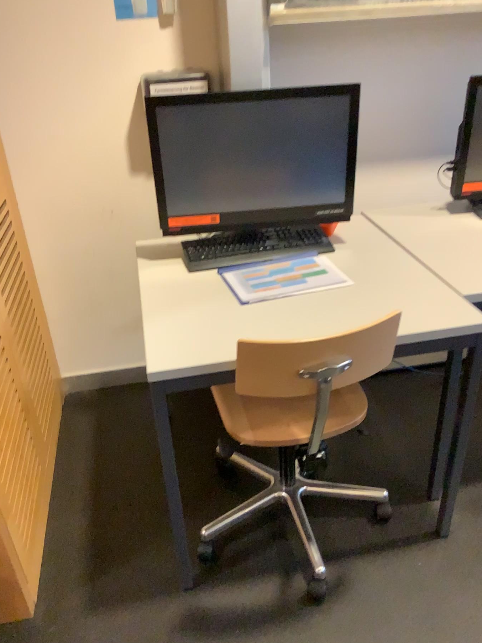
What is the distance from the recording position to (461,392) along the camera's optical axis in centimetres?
149

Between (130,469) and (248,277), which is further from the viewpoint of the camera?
(130,469)

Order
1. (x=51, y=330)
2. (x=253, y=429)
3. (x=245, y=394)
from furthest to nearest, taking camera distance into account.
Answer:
(x=51, y=330)
(x=253, y=429)
(x=245, y=394)

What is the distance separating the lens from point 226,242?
174cm

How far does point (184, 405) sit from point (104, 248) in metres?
0.69

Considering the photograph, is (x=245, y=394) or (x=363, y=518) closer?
(x=245, y=394)

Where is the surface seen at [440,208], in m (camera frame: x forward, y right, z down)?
(2.19, 0.77, -0.44)

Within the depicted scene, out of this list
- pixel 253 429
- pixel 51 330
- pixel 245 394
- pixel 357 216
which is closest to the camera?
pixel 245 394

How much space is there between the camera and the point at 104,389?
7.91 ft

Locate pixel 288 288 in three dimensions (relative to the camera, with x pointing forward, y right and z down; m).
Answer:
(1.50, 0.13, -0.09)

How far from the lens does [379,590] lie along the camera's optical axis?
1.54m

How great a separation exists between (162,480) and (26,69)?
4.48ft

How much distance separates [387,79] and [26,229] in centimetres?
141

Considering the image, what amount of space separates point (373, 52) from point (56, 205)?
1.25m

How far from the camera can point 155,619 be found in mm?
1487

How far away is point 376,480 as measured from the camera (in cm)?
184

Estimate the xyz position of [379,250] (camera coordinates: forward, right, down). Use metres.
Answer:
(1.70, 0.42, -0.21)

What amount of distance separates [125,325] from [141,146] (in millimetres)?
730

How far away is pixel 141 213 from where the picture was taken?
212 cm

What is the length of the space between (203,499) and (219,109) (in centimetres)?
119

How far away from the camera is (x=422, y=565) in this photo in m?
1.60

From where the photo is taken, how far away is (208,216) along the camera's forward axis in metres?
1.68

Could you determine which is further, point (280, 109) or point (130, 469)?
point (130, 469)
